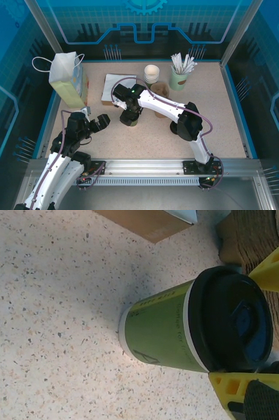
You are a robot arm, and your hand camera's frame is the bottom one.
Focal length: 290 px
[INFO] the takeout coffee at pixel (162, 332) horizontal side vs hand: Right
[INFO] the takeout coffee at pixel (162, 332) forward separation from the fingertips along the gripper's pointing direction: 12.1 centimeters
